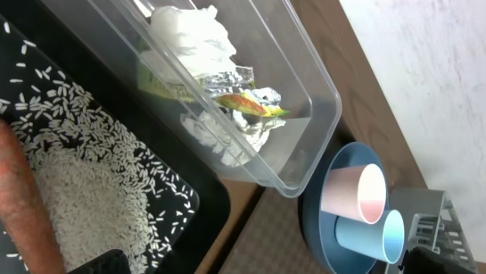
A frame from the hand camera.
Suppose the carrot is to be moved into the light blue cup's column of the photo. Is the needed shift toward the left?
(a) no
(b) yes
a
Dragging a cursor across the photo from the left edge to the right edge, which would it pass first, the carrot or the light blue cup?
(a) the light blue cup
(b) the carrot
b
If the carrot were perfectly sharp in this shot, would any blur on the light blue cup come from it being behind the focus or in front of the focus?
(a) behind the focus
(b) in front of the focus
a
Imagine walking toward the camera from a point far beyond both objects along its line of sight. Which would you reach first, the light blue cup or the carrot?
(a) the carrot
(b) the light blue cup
b
